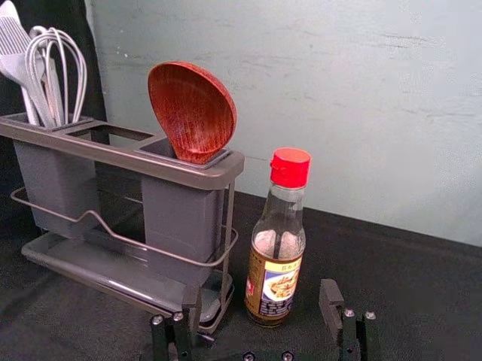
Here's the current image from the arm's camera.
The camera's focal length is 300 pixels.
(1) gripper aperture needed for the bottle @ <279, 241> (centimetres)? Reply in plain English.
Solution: The bottle @ <279, 241> is approximately 4.5 centimetres in width.
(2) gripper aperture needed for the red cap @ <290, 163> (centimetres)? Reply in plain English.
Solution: The red cap @ <290, 163> is approximately 2.8 centimetres in width.
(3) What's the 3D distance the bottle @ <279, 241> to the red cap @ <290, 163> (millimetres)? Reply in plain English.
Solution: Taking depth into account, the bottle @ <279, 241> and the red cap @ <290, 163> are 68 millimetres apart.
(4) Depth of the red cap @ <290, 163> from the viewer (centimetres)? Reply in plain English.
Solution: In this image, the depth of the red cap @ <290, 163> is roughly 21.3 centimetres.
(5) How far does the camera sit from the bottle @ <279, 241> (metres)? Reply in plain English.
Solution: In this image, the depth of the bottle @ <279, 241> is roughly 0.242 metres.
